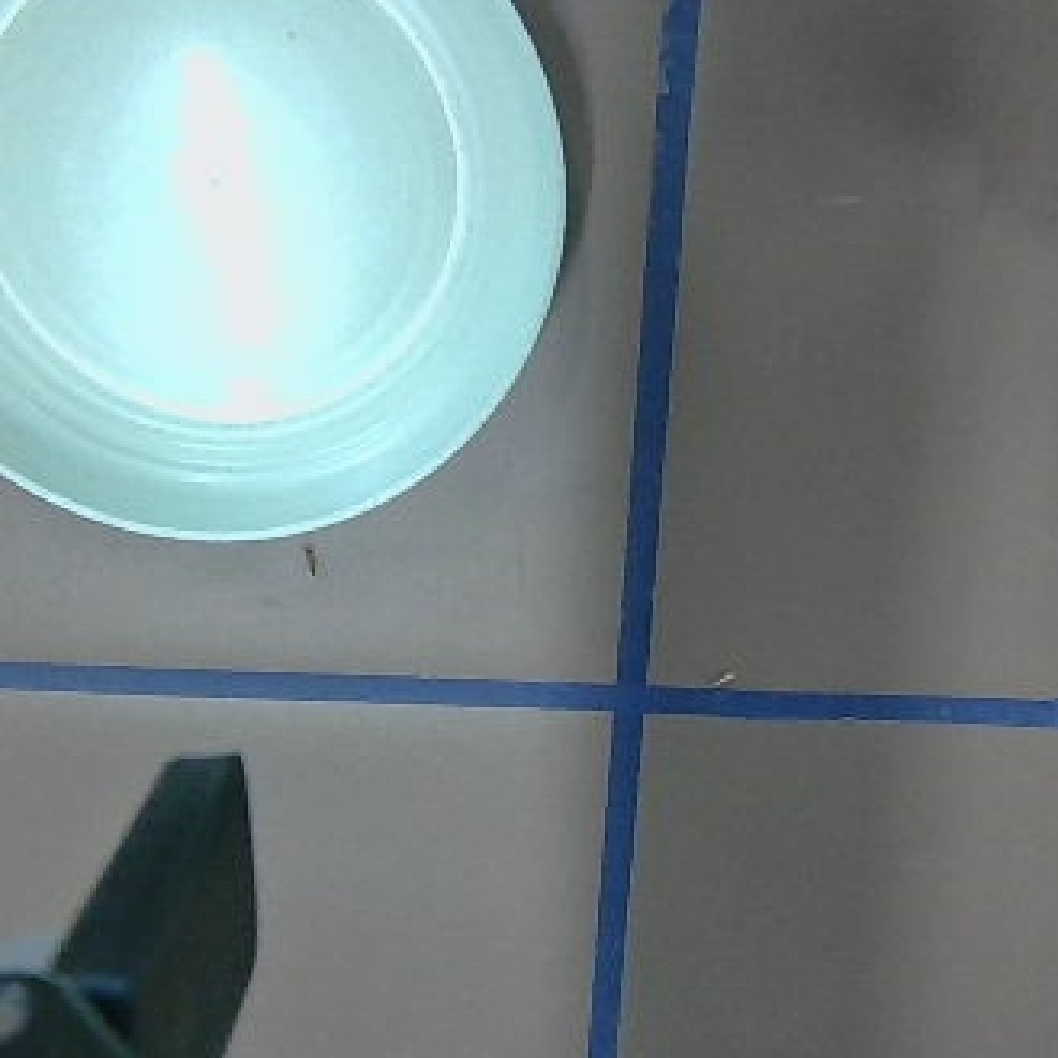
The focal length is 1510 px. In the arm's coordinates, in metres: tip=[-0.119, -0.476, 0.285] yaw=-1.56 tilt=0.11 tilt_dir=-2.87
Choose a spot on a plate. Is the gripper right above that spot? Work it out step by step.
Plate: at (191, 130)
Going straight down, the gripper lands at: (623, 242)
Gap right in the picture ≈ -0.119 m
Gap up in the picture ≈ 0.036 m
Picture right, in the arm's axes = (cos(yaw), sin(yaw)) = (cos(-1.56), sin(-1.56)) = (0.011, -1.000)
Picture up, in the arm's axes = (-sin(yaw), cos(yaw)) = (1.000, 0.011)
Move = gap right * picture right + gap up * picture up = -0.119 * (0.011, -1.000) + 0.036 * (1.000, 0.011) = (0.035, 0.119) m
Target = tip + move = (-0.119, -0.476) + (0.035, 0.119) = (-0.084, -0.357) m
Length of the move = sqrt(0.035^2 + 0.119^2) = 0.124 m
Lined up (within 0.02 m)? 0.124 >= 0.02, so no
